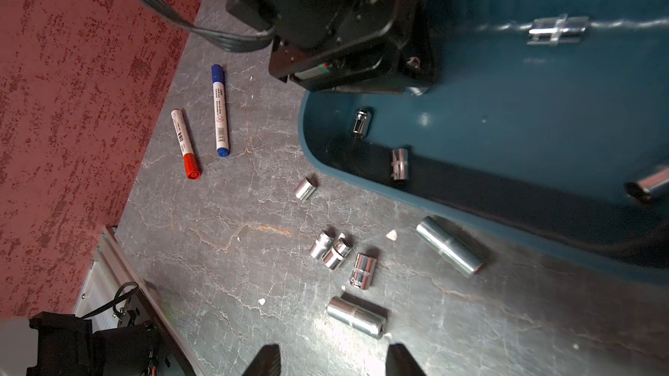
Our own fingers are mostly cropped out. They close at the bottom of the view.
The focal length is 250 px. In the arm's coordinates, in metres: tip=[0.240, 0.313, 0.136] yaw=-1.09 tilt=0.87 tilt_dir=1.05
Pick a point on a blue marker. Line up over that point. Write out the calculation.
Blue marker: at (220, 111)
Going straight down, the gripper lands at: (414, 321)
Offset right in the picture ≈ -0.248 m
Offset up in the picture ≈ 0.247 m
Picture right, in the arm's axes = (cos(yaw), sin(yaw)) = (cos(-1.09), sin(-1.09)) = (0.462, -0.887)
Picture up, in the arm's axes = (-sin(yaw), cos(yaw)) = (0.887, 0.462)
Move = offset right * picture right + offset up * picture up = -0.248 * (0.462, -0.887) + 0.247 * (0.887, 0.462) = (0.105, 0.334) m
New position = tip + move = (0.240, 0.313) + (0.105, 0.334) = (0.345, 0.647) m
Length of the move = sqrt(0.105^2 + 0.334^2) = 0.350 m
Already lined up (within 0.02 m)? 0.350 >= 0.02, so no
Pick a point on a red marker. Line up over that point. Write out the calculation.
Red marker: at (185, 142)
Going straight down, the gripper lands at: (414, 321)
Offset right in the picture ≈ -0.328 m
Offset up in the picture ≈ 0.222 m
Picture right, in the arm's axes = (cos(yaw), sin(yaw)) = (cos(-1.09), sin(-1.09)) = (0.462, -0.887)
Picture up, in the arm's axes = (-sin(yaw), cos(yaw)) = (0.887, 0.462)
Move = offset right * picture right + offset up * picture up = -0.328 * (0.462, -0.887) + 0.222 * (0.887, 0.462) = (0.045, 0.394) m
New position = tip + move = (0.240, 0.313) + (0.045, 0.394) = (0.285, 0.707) m
Length of the move = sqrt(0.045^2 + 0.394^2) = 0.397 m
Already lined up (within 0.02 m)? 0.397 >= 0.02, so no
